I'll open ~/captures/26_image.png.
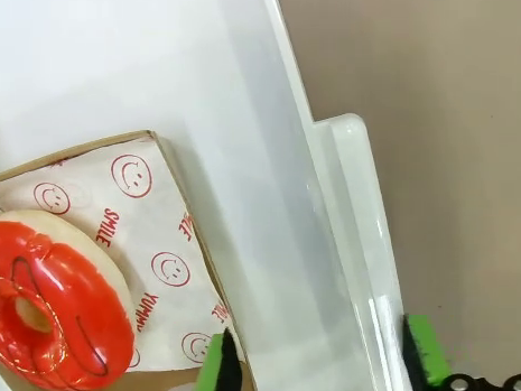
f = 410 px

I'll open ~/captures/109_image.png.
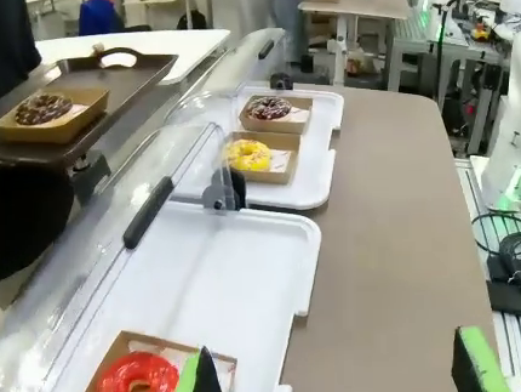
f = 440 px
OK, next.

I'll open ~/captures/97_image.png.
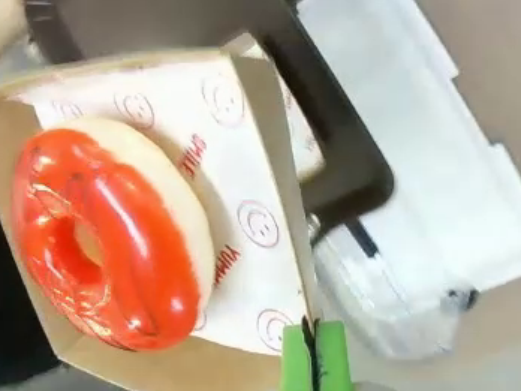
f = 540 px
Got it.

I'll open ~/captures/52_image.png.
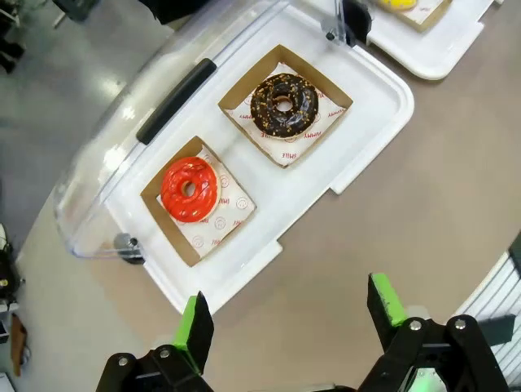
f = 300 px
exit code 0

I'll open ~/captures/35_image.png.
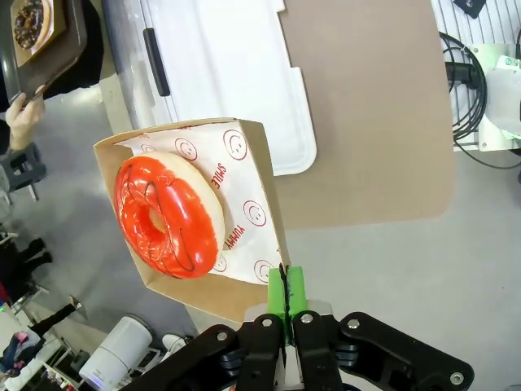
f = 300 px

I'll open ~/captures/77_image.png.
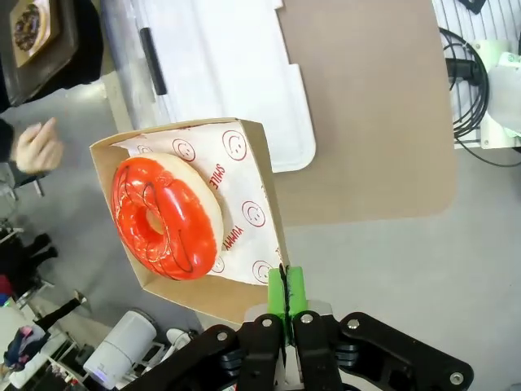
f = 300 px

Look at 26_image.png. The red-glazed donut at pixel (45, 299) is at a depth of 0.15m.
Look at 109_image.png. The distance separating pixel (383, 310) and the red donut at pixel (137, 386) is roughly 0.33m.
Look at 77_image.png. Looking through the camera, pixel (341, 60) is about 0.43m away.
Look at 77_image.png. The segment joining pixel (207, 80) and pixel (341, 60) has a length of 0.23m.
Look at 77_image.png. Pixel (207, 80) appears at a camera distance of 0.47m.
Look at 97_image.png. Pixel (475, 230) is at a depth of 0.67m.
